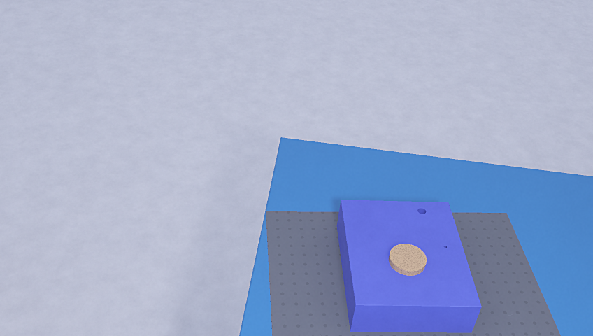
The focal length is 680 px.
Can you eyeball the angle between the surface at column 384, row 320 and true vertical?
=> 0 degrees
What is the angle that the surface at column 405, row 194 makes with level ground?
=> 0 degrees
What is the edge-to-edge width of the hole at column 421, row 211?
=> 0.012 metres
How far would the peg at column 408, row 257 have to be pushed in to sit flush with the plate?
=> 0.009 metres
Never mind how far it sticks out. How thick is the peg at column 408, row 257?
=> 0.048 metres
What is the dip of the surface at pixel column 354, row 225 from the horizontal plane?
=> 0 degrees
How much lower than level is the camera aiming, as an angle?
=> 40 degrees
